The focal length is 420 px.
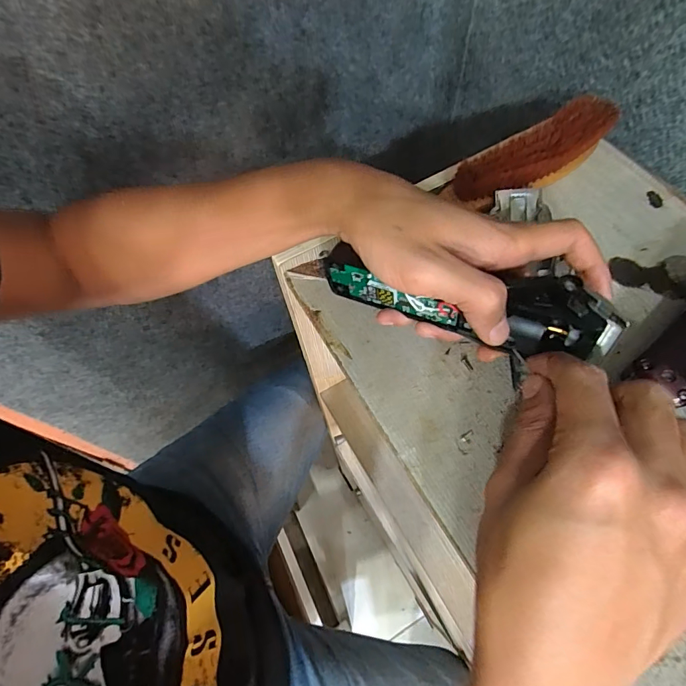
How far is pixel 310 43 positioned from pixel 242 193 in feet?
0.949

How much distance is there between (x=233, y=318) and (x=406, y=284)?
1.858ft

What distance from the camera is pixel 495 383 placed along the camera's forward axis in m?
0.278

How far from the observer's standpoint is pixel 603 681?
0.152 m

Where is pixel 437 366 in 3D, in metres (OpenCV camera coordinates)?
(0.064, 0.016, 0.287)

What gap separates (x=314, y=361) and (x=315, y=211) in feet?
0.818

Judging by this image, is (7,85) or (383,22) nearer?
(7,85)

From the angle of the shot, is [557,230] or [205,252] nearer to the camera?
[557,230]

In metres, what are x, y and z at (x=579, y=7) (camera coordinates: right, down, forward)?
(0.201, -0.286, 0.362)

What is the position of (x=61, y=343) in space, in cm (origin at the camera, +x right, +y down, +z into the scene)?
(-38.3, 0.1, 57.8)

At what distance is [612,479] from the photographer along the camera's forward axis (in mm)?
153

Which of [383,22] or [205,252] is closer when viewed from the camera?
[205,252]

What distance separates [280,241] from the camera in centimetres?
28.6

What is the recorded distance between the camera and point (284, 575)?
0.597 m

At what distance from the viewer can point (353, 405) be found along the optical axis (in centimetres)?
55.8

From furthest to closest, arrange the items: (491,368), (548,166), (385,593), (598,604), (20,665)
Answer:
(385,593), (548,166), (491,368), (20,665), (598,604)

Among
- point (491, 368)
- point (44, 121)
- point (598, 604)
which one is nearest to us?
point (598, 604)

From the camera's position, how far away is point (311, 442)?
652 mm

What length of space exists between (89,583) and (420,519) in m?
0.351

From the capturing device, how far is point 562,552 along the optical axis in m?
0.155

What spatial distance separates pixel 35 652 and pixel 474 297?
27.8cm

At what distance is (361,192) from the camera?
8.99 inches

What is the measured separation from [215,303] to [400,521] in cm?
42.7
